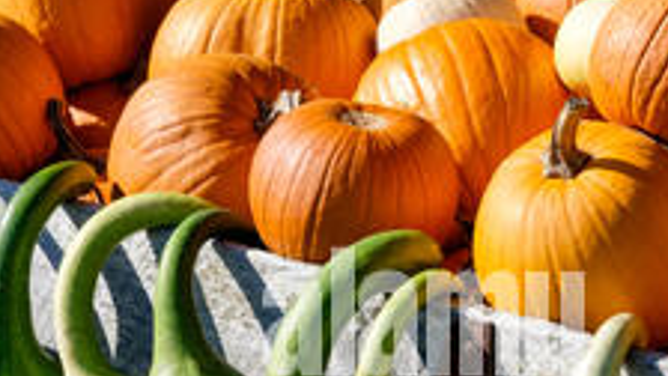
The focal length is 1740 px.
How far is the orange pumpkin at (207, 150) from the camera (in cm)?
277.5
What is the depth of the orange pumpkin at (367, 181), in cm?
253.9
